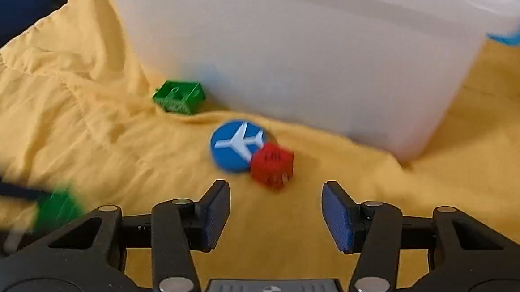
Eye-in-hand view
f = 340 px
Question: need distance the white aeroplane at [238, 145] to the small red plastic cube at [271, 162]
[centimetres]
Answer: I get 3.0 centimetres.

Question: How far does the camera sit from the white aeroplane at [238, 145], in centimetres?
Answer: 21.7 centimetres from the camera.

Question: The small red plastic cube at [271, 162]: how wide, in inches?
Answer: That'd be about 1.1 inches.

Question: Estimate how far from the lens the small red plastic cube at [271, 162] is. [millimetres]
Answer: Maybe 199 millimetres.

